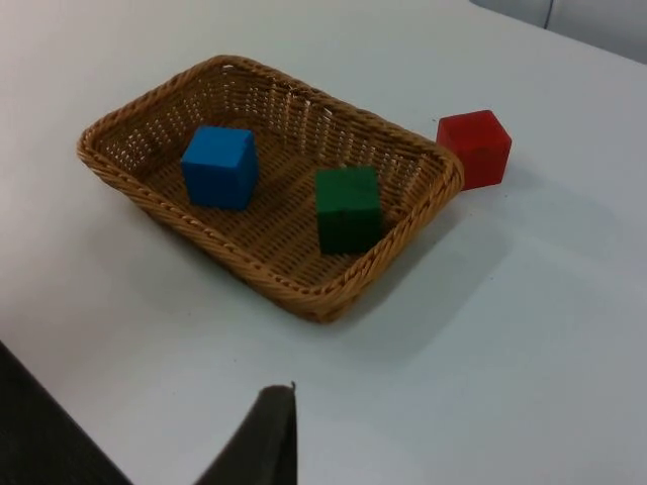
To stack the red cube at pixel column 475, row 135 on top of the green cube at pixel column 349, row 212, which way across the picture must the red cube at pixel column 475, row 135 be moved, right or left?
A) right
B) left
B)
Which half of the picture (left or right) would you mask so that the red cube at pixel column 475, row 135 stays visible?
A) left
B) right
A)
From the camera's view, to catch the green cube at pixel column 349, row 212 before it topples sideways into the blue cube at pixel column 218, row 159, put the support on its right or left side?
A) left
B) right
A)
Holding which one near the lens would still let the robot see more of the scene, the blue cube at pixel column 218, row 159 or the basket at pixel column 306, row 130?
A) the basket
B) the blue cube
B)
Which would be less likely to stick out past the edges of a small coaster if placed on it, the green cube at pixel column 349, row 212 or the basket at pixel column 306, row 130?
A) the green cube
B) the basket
A)
